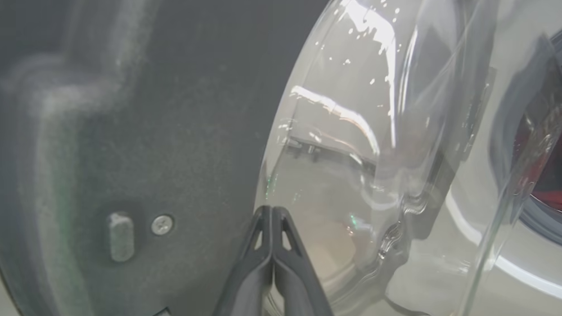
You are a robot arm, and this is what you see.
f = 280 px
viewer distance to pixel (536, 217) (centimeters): 38.6
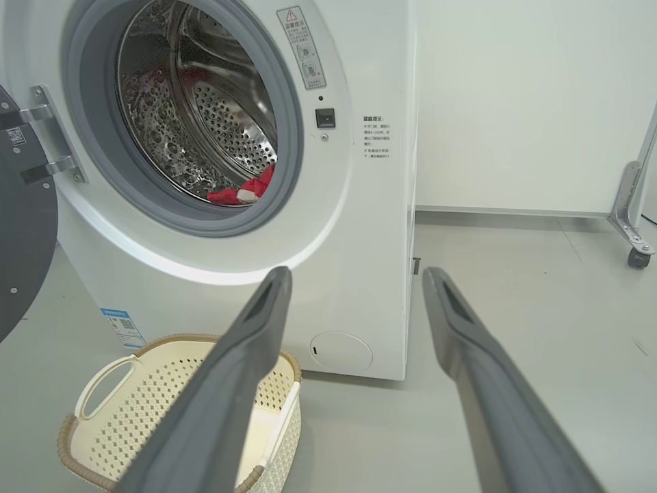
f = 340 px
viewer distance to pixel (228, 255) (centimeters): 51.8
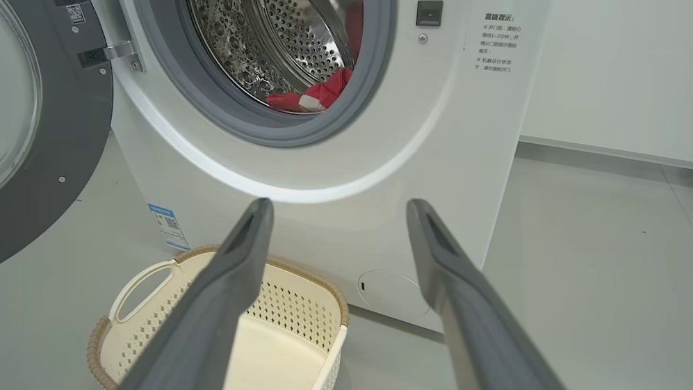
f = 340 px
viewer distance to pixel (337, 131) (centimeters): 39.7
